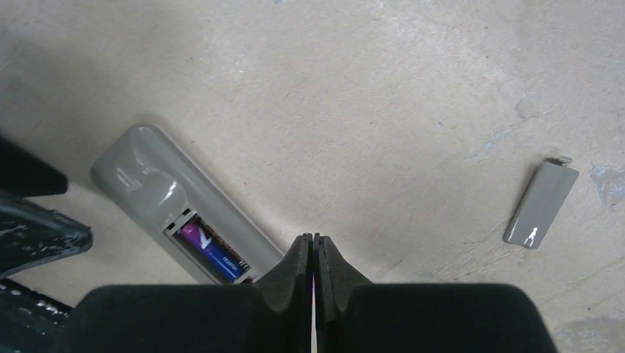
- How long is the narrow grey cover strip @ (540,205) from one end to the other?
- 6.2 cm.
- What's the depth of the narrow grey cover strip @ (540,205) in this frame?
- It's 19.8 cm away.
